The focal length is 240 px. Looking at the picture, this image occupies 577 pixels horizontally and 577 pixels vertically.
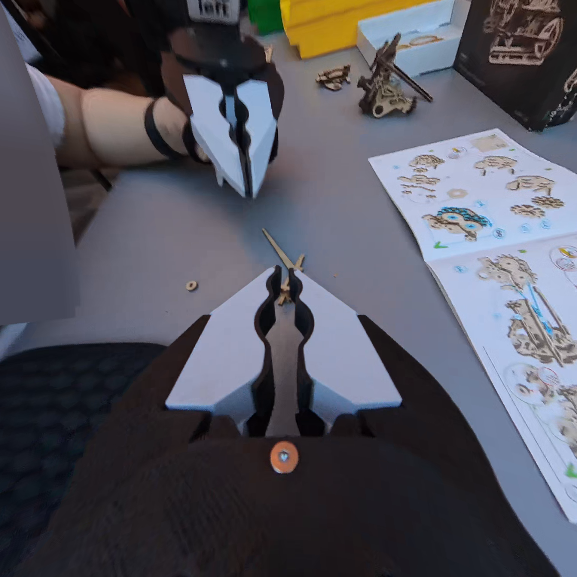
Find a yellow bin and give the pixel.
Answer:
(318,25)

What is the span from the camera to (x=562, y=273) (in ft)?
0.545

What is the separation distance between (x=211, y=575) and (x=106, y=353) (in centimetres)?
18.5

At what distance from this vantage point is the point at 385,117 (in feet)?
1.039

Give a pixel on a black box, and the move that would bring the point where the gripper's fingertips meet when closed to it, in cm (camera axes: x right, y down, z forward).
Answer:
(524, 56), offset (23.9, -22.0, 9.0)

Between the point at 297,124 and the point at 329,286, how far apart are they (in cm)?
27.7

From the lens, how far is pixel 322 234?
0.228 m

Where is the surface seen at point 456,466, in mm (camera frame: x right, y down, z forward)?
(36, 38, 52)

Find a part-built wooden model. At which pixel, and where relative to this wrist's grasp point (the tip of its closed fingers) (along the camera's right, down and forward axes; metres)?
(387, 90), offset (0.122, -0.229, 0.143)

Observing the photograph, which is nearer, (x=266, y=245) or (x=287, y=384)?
(x=287, y=384)

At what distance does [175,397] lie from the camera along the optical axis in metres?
0.066

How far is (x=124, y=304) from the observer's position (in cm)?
22.4

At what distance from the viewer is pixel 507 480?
4.74 inches

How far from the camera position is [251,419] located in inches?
6.09

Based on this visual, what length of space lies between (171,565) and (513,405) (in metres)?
0.175

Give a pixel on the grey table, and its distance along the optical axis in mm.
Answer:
[328, 187], 262 mm

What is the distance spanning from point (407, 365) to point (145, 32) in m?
1.381

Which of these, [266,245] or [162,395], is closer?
[162,395]

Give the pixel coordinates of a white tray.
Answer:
(406, 41)

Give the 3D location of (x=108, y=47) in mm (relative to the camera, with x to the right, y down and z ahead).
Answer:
(-1419, -1899, 1904)

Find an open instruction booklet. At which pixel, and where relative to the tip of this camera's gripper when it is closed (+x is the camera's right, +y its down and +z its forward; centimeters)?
(499,249), offset (16.3, -1.6, 3.2)

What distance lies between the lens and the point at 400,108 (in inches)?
11.87
